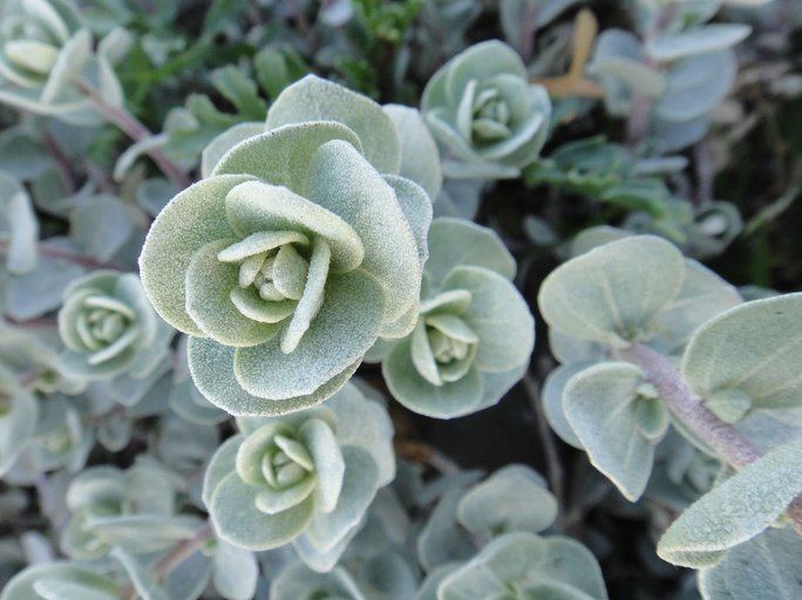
### Need the farther of the silvery green leaf seen at (613, 290) and the leaf rosette seen at (292, 253) from the camera.
A. the silvery green leaf B. the leaf rosette
A. the silvery green leaf

### Let me know the depth of the fuzzy leaf seen at (233, 393).
A. 58.2 centimetres B. 16.3 centimetres C. 30.8 centimetres
B. 16.3 centimetres

### Give me the depth of the surface at (418, 440).
A. 27.4 centimetres B. 47.8 centimetres C. 83.5 centimetres
A. 27.4 centimetres

### Tell me the distance from the camera to the surface at (632, 332).
A. 5.2 centimetres B. 10.4 centimetres C. 20.8 centimetres
C. 20.8 centimetres

